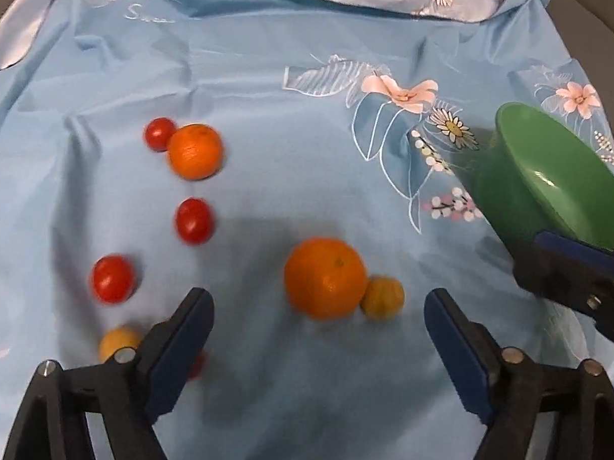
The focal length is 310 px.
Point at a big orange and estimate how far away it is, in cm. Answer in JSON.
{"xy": [323, 272], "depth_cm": 15.0}
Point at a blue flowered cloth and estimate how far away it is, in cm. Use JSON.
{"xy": [351, 118], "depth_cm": 27.6}
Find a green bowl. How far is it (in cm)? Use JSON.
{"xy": [547, 180], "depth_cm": 29.3}
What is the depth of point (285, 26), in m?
0.40
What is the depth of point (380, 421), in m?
0.13
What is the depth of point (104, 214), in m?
0.17
